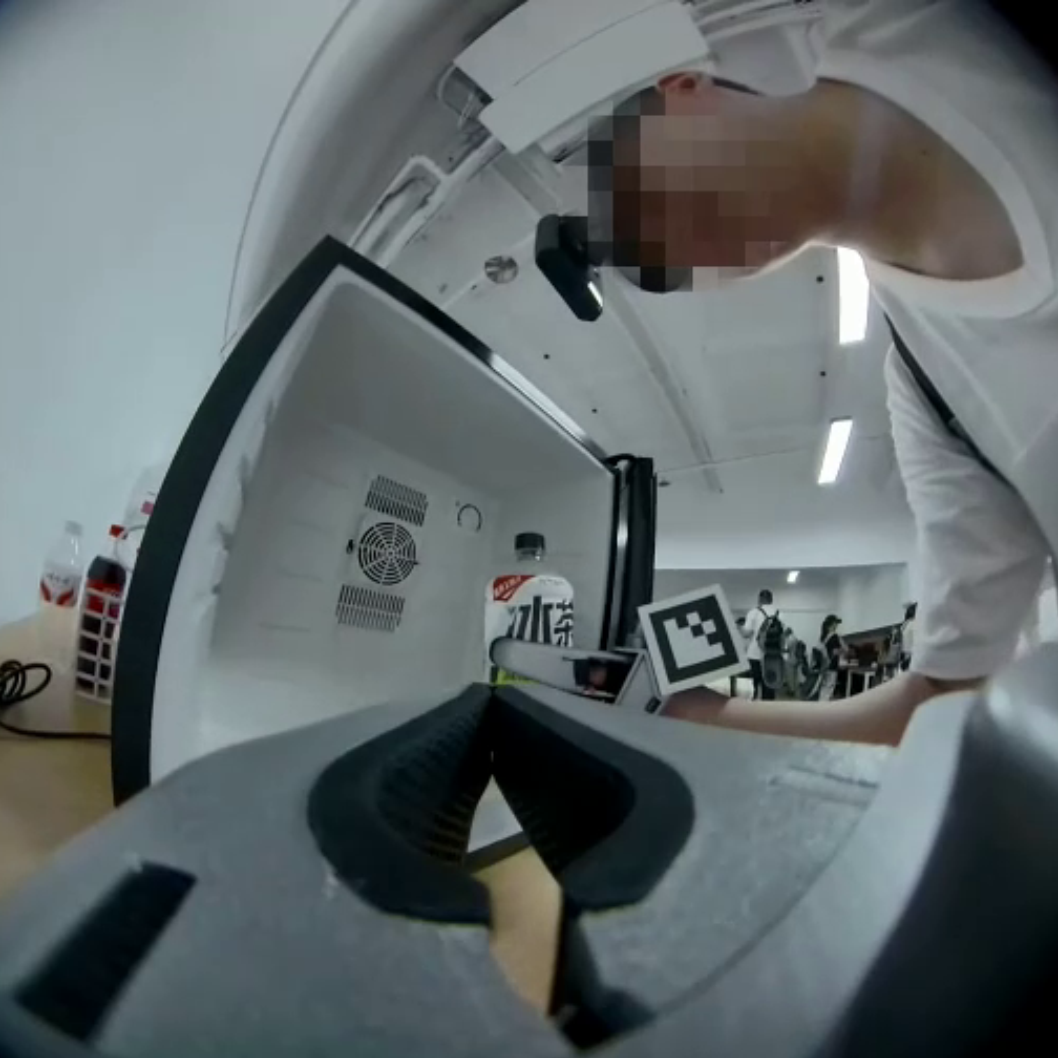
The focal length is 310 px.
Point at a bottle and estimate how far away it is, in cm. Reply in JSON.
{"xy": [527, 605], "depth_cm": 25.7}
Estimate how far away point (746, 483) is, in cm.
414.1
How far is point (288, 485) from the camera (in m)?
0.330
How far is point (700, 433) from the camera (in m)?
3.314
